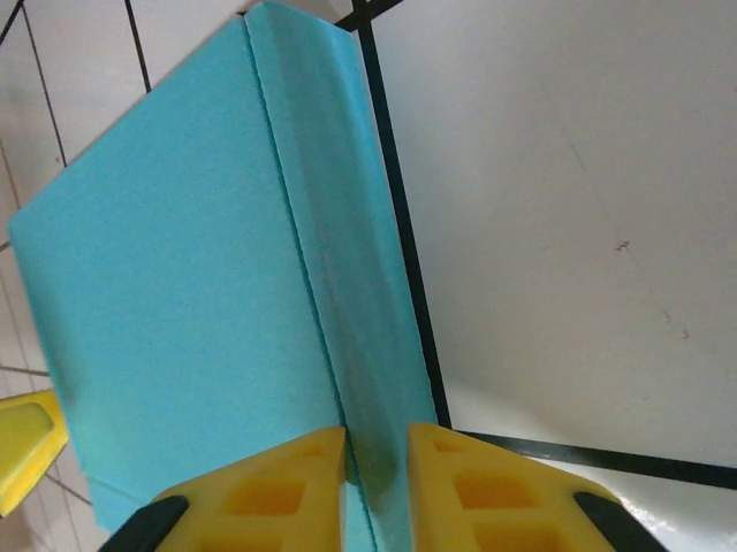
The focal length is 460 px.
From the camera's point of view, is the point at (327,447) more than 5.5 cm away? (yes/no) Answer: yes
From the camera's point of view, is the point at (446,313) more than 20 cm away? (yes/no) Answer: no
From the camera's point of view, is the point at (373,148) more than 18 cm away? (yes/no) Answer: no
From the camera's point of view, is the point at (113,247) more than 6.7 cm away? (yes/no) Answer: yes
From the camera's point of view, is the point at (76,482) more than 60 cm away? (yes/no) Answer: no
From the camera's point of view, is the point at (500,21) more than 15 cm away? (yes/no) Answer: no
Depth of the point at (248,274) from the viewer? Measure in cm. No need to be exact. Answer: 11
